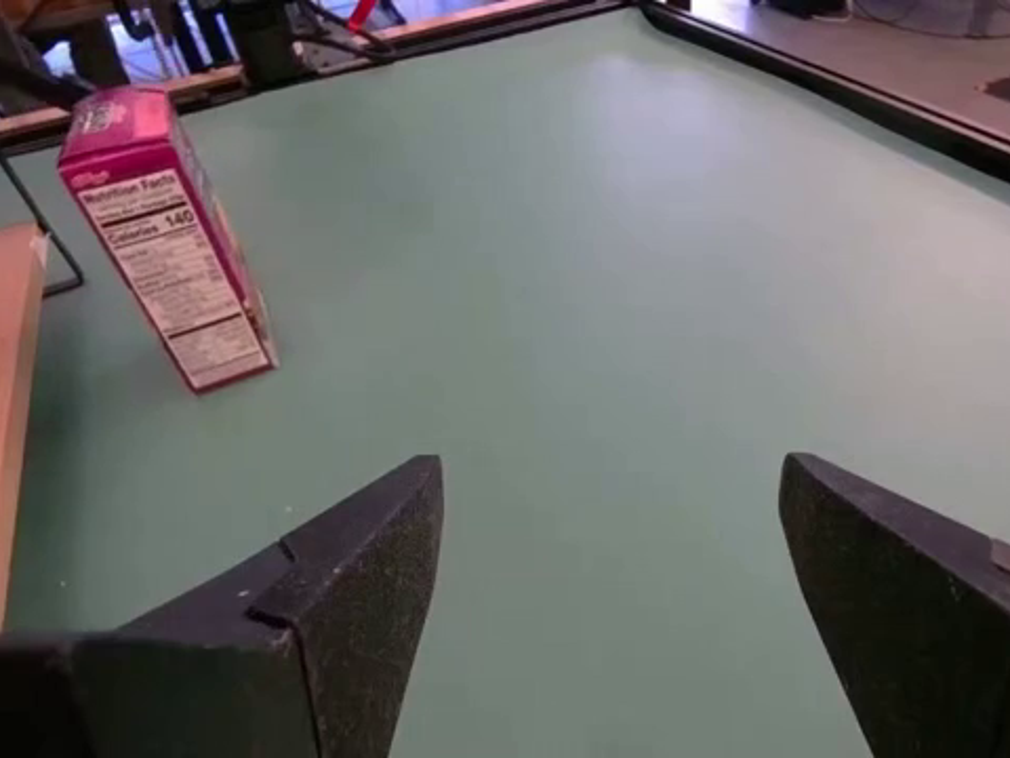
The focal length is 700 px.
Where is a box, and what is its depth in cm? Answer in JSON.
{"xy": [135, 180], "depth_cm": 27.7}
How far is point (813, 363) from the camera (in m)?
0.322
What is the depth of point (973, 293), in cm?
34.7
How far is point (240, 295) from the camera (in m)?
0.326
